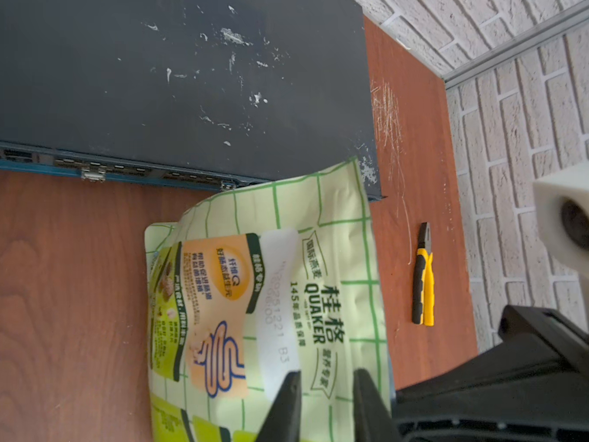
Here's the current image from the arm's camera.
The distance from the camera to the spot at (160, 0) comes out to 25.3 centimetres.
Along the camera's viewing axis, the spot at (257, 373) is 13.1 centimetres out.
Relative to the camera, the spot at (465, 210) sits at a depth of 68.1 centimetres.
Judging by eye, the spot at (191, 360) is 16.5 centimetres from the camera.
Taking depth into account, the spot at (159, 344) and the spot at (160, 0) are 25.1 centimetres apart.
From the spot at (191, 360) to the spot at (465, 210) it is 71.3 centimetres.
